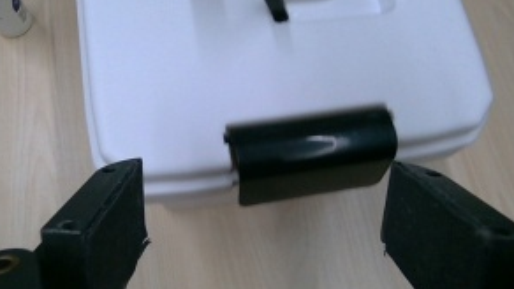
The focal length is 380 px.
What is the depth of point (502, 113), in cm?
32.7
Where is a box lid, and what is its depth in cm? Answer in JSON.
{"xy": [268, 41], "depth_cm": 16.8}
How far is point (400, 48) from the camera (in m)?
0.17
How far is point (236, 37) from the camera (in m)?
0.17
